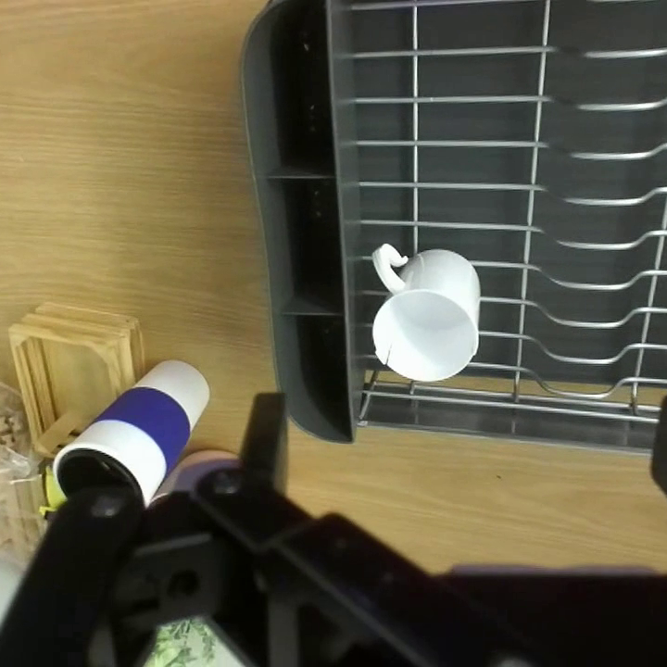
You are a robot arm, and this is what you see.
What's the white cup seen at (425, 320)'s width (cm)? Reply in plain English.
Around 6.9 cm, I'd say.
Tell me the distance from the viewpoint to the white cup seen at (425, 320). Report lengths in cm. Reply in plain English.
Depth: 47.4 cm.
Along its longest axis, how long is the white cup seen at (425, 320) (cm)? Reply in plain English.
around 9.7 cm
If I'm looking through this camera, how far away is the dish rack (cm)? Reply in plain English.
About 47.4 cm from the camera.
